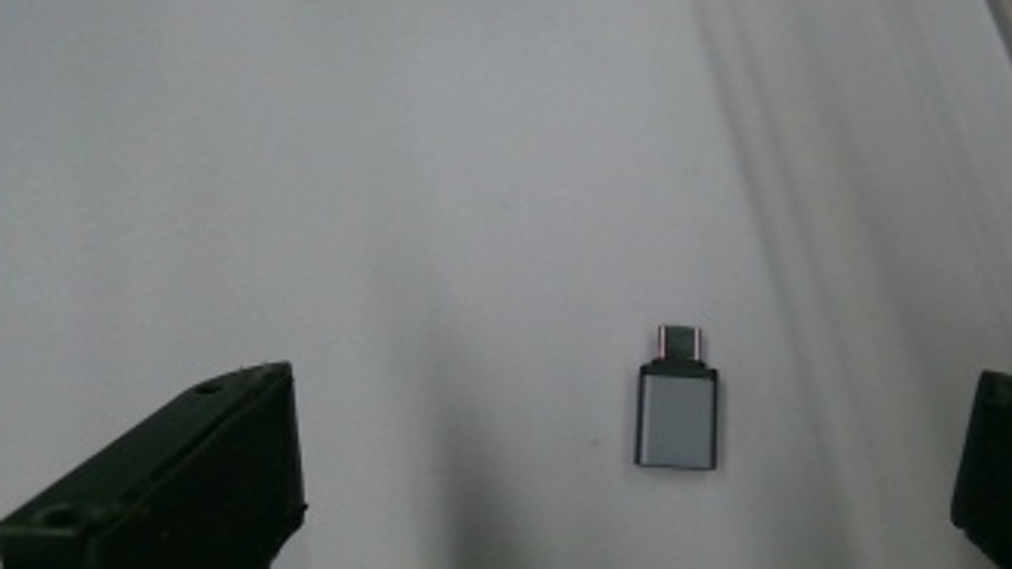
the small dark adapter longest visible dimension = 27 millimeters
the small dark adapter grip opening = 13 millimeters
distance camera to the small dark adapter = 123 millimeters
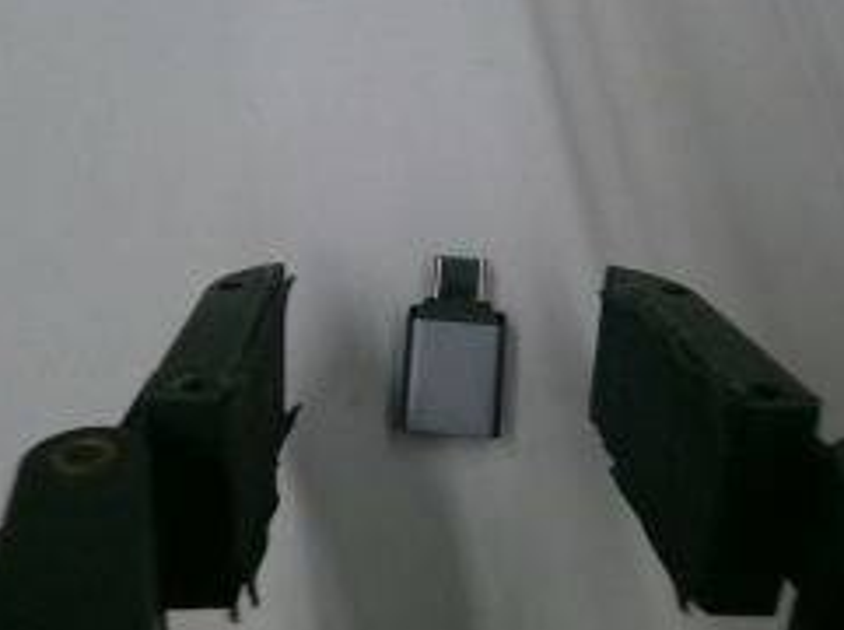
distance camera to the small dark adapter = 112 millimeters
